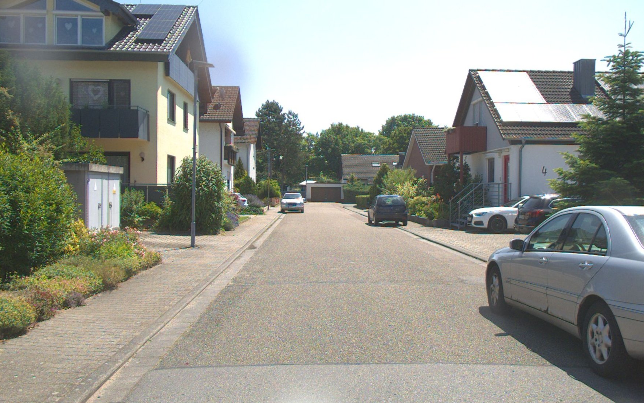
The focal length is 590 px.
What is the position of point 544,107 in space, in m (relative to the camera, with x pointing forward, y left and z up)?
(25.67, -9.75, 3.91)

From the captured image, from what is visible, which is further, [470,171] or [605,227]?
[470,171]

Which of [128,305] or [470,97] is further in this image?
[470,97]

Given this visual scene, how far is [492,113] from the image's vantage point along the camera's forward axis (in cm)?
2612

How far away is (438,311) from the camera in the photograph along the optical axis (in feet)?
24.8

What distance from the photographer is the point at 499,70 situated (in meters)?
29.7

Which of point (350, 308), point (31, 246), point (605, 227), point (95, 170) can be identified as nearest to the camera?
point (605, 227)

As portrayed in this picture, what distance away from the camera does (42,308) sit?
6853 mm

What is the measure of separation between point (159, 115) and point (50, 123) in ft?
24.0

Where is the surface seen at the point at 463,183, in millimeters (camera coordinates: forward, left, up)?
(29057, -7029, 839)

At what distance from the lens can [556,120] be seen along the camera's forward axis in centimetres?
2536

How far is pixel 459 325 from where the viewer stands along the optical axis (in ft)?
22.5

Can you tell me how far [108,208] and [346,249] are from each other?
7.78 m

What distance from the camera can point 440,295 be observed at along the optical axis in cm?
877

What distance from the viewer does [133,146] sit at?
78.7 ft

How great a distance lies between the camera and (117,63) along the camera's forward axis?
78.3 feet

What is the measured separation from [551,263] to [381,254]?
8495 millimetres

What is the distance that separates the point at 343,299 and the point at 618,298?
4.09m

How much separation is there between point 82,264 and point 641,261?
833 cm

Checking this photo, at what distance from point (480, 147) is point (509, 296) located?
2198 centimetres

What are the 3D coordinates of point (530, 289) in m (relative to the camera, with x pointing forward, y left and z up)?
(6.68, -2.37, -0.95)

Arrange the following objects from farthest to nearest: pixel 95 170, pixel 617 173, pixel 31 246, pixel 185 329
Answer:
pixel 95 170, pixel 617 173, pixel 31 246, pixel 185 329

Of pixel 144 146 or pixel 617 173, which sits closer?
pixel 617 173
